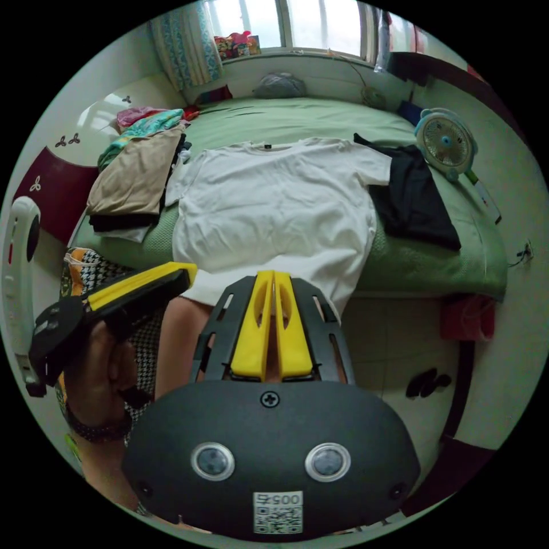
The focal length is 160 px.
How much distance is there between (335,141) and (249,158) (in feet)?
0.908

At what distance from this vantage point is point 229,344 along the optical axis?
6.7 centimetres

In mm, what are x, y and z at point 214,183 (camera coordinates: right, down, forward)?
(-173, -261, 379)

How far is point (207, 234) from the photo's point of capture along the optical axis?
33.4cm

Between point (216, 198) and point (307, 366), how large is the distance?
41.6 cm

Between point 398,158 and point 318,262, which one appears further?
point 398,158

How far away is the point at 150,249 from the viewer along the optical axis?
355 millimetres

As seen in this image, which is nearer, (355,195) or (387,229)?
(387,229)

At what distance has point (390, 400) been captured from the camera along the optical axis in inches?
21.17

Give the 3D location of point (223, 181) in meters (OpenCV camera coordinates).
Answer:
(-0.145, -0.261, 0.376)

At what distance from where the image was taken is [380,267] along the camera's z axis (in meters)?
0.298

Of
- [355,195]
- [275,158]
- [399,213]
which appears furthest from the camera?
[275,158]

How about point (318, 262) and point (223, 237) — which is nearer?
point (318, 262)

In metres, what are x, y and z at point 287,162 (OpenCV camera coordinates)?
(0.030, -0.315, 0.370)

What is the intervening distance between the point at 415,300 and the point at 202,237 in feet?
3.380

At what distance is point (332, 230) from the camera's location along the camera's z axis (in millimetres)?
295

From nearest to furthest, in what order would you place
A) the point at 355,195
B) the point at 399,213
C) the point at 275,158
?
the point at 399,213
the point at 355,195
the point at 275,158

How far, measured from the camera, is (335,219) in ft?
0.974

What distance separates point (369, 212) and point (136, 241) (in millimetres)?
600

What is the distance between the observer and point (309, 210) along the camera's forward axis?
0.306m

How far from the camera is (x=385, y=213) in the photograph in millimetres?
280

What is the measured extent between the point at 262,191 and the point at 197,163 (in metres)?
0.291

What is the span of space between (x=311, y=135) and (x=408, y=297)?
2.930 feet
